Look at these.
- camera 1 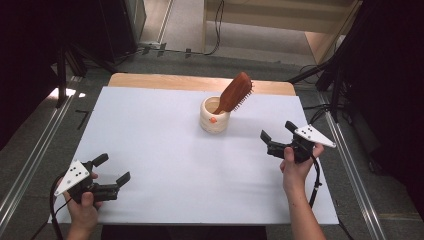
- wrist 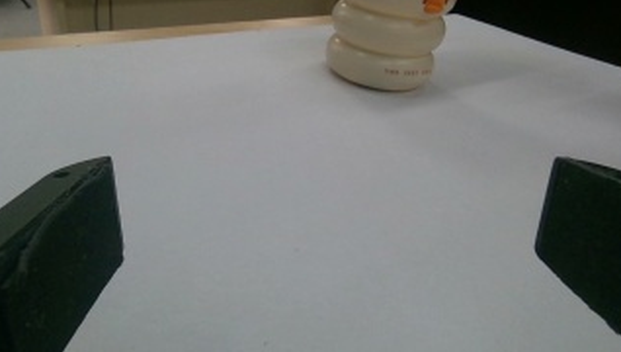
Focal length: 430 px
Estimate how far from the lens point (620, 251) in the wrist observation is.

Approximately 8 cm.

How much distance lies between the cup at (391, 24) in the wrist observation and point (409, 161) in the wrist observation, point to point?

I'd say 13 cm.

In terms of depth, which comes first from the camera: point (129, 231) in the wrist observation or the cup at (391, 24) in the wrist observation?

Point (129, 231) in the wrist observation is closer.

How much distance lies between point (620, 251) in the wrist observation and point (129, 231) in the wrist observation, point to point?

Close to 19 cm.

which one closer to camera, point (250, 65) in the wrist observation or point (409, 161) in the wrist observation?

point (409, 161) in the wrist observation

